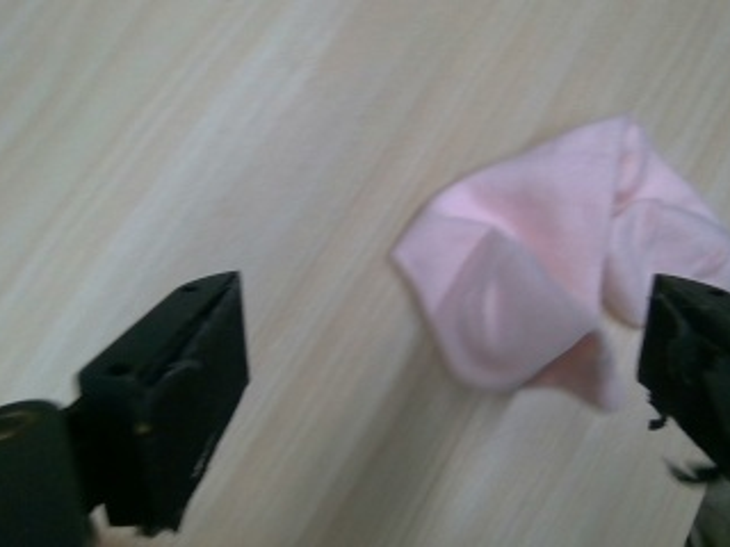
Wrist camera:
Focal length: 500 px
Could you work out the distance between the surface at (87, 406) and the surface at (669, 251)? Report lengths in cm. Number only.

16.5

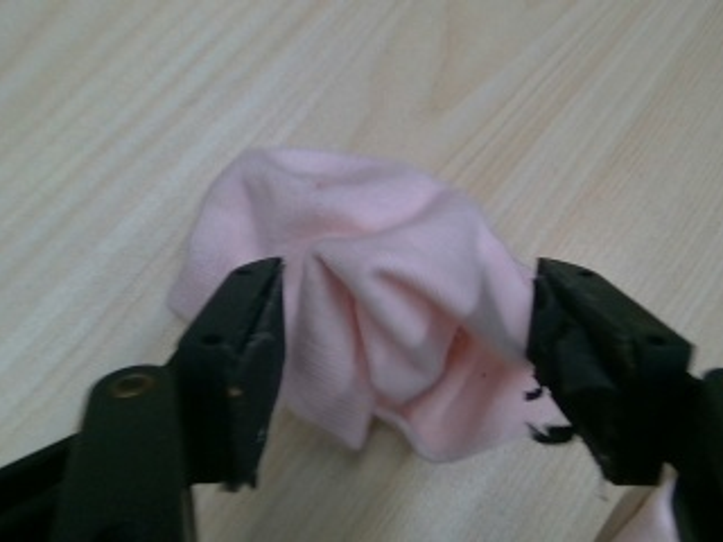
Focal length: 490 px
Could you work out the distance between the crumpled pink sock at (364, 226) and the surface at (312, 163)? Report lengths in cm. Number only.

3.8

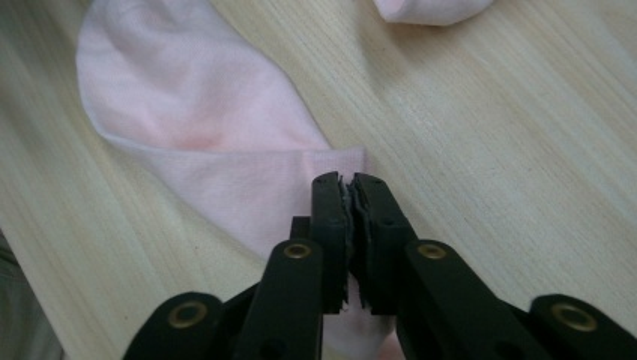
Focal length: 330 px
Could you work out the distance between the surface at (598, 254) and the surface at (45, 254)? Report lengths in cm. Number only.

20.3

